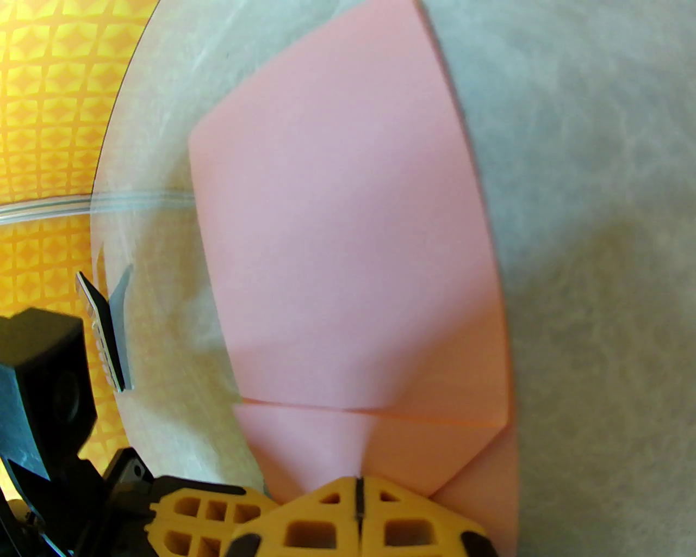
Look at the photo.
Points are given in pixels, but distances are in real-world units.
Between the spot at (478, 482) and the spot at (357, 68), the distance is 3.9in.
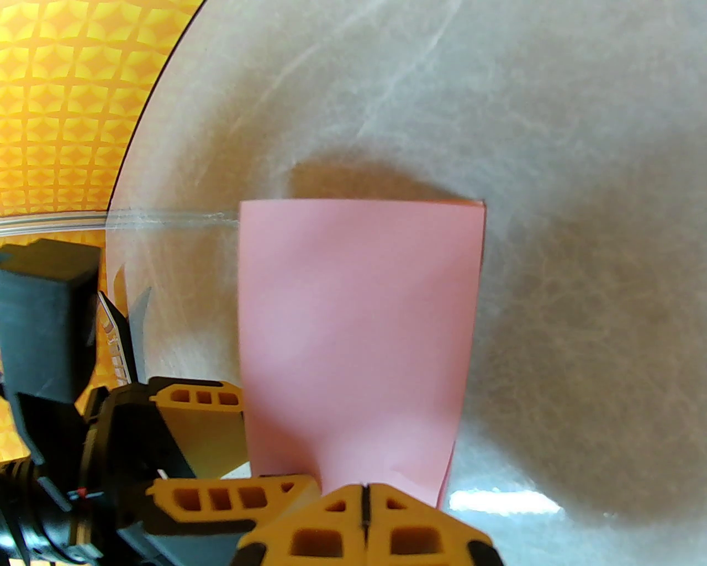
Between the spot at (457, 336) and the spot at (623, 456), the distance is 2.4in.
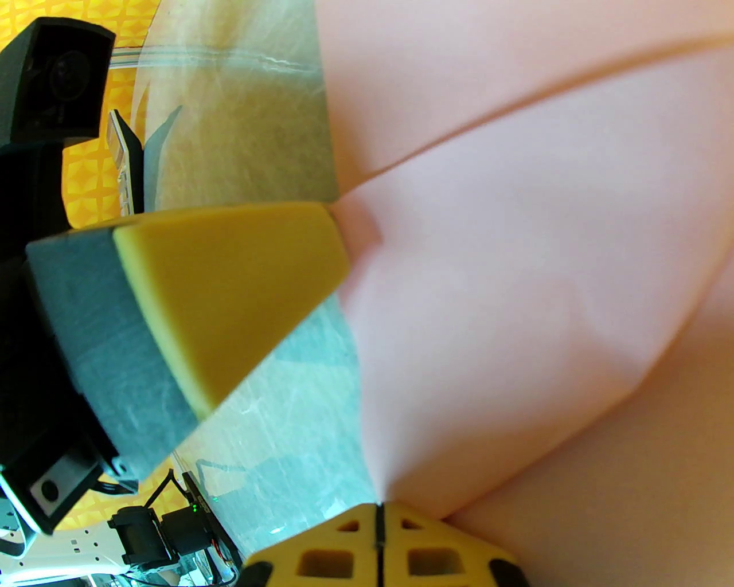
Between the spot at (325, 546) and the spot at (451, 234), the distance is 2.6in.
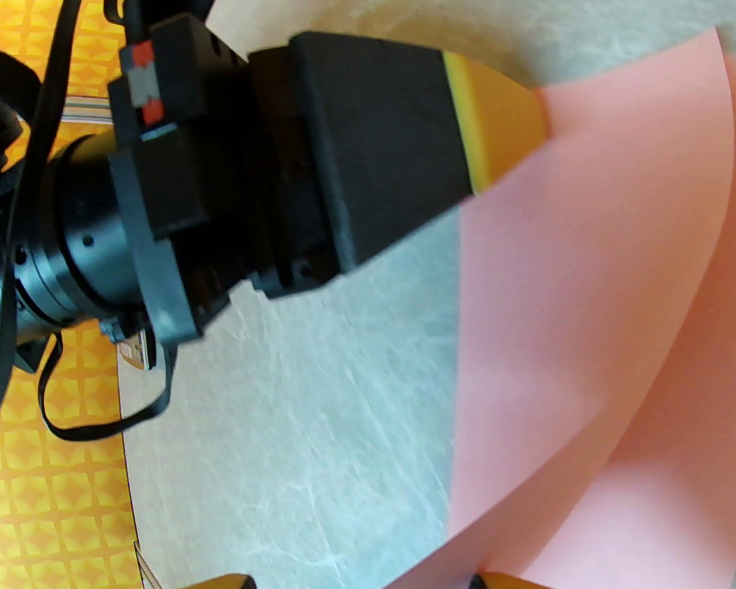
Between the spot at (346, 229) and the spot at (525, 223), the distance is 2.3in.
